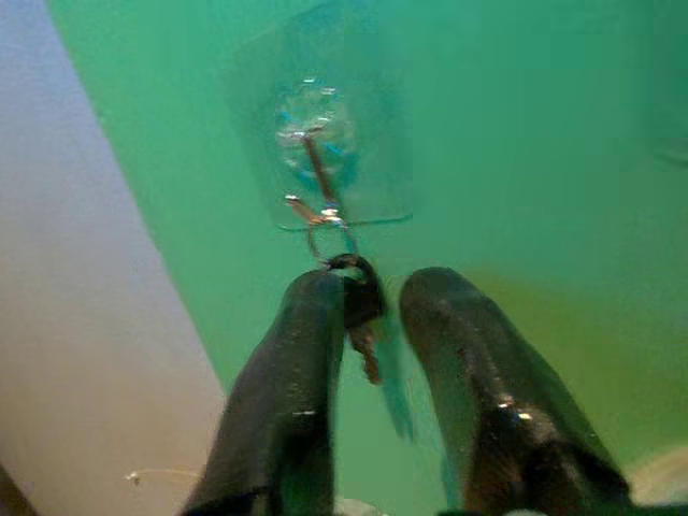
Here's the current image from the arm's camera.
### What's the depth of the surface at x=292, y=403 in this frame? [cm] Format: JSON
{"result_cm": 6.1}

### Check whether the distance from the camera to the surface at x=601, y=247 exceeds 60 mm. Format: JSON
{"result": true}

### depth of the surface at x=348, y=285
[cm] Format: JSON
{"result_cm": 12.4}

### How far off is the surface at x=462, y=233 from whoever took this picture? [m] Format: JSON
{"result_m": 0.104}

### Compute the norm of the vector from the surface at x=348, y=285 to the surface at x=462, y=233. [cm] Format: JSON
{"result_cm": 3.6}

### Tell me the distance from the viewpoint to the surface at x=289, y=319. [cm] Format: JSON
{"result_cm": 7.8}

